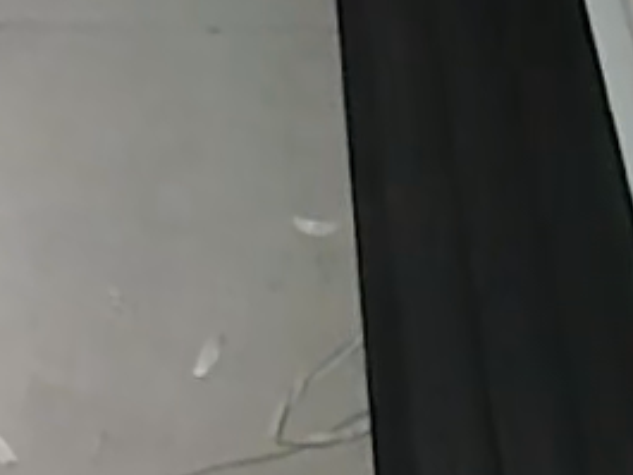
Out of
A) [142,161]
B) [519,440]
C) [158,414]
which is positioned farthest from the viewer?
[142,161]

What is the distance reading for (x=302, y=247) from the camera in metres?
1.127

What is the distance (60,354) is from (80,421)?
61mm

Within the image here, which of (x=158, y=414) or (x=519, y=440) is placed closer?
(x=519, y=440)

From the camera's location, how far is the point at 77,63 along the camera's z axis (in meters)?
1.304

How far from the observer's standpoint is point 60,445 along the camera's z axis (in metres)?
0.996

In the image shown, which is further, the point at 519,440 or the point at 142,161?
the point at 142,161

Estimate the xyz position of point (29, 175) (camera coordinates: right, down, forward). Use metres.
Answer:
(-0.243, -0.053, 1.193)

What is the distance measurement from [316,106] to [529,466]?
0.695 m

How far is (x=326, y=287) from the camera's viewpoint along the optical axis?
1.071 meters

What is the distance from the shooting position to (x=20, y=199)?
115.6 centimetres

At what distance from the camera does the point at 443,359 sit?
1.879ft

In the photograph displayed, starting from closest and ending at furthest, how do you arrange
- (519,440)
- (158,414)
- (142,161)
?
(519,440) → (158,414) → (142,161)

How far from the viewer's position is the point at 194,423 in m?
1.017

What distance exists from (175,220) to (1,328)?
0.601 ft

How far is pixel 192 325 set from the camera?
106.1cm

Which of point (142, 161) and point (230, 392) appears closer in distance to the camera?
point (230, 392)

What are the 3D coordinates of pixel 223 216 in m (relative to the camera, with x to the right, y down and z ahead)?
(-0.076, -0.018, 1.161)

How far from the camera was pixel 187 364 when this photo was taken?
3.417 ft

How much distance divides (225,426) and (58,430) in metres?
0.121

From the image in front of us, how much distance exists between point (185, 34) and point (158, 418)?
427 mm

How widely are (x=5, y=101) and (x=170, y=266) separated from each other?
0.882ft

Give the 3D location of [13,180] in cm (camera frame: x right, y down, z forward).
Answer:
(-25.5, -4.9, 118.1)
